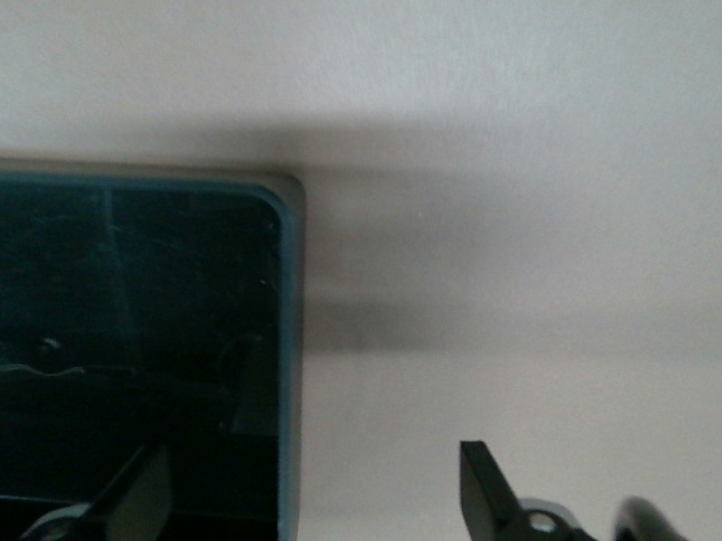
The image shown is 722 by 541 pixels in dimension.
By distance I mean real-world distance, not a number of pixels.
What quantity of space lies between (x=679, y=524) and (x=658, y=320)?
142 millimetres

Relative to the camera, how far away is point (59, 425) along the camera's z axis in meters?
0.297

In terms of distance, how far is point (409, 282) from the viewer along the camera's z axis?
10.78 inches

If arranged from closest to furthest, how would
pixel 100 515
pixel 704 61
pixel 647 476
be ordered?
1. pixel 100 515
2. pixel 704 61
3. pixel 647 476

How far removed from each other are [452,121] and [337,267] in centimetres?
9.5

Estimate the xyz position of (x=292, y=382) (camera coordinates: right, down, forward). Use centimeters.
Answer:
(-3.3, 5.4, 24.1)

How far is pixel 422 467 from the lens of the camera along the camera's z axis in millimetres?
310

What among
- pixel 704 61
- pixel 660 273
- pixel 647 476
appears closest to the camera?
pixel 704 61

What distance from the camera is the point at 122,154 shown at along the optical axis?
25.8cm

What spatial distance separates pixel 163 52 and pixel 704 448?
369 millimetres

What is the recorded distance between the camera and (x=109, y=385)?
0.287m

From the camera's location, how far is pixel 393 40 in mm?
237

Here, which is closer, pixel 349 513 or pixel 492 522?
pixel 492 522

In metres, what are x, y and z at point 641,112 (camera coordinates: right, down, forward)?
(0.135, -0.076, 0.243)

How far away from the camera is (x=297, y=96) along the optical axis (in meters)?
0.246

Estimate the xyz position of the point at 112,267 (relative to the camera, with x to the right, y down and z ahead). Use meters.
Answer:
(-0.132, -0.002, 0.263)

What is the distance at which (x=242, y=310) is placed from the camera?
0.884 ft

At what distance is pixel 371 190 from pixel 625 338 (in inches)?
6.35

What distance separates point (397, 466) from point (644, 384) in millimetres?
151

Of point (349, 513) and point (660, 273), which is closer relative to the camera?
point (660, 273)

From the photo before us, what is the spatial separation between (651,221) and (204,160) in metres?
0.231

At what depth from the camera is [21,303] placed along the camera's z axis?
0.891ft

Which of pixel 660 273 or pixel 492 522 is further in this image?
pixel 660 273
